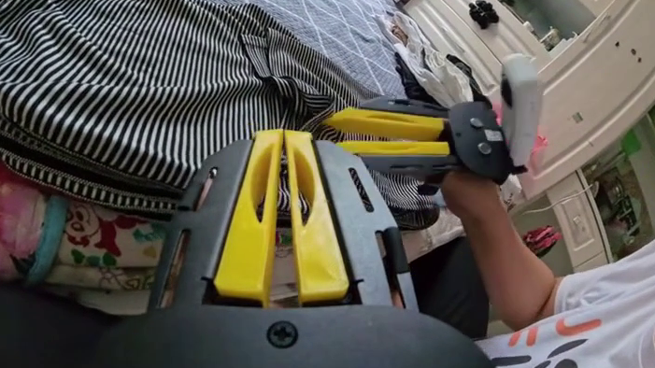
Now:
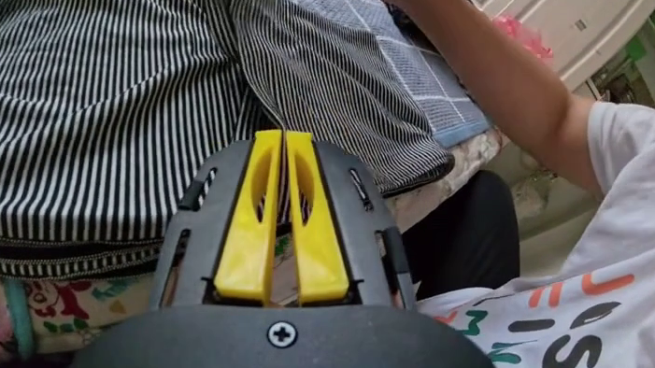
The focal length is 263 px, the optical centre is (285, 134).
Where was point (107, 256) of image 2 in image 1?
[165, 201]
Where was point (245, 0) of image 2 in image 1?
[288, 45]
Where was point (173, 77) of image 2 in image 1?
[232, 88]
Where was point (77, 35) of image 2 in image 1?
[163, 31]
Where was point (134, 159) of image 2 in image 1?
[194, 137]
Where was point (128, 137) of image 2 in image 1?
[196, 120]
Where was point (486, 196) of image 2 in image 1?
[463, 257]
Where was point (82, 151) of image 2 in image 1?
[162, 118]
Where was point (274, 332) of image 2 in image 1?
on the gripper
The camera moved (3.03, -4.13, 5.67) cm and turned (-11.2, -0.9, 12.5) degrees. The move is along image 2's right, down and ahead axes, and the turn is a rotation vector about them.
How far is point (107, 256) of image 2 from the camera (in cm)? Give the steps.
Match in image 1: (165, 201)
Lens distortion: too large to triangulate
Depth by eye ≈ 12.4 cm
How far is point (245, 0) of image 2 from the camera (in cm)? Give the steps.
Match in image 1: (288, 45)
Lens distortion: too large to triangulate
Depth by eye ≈ 29.5 cm
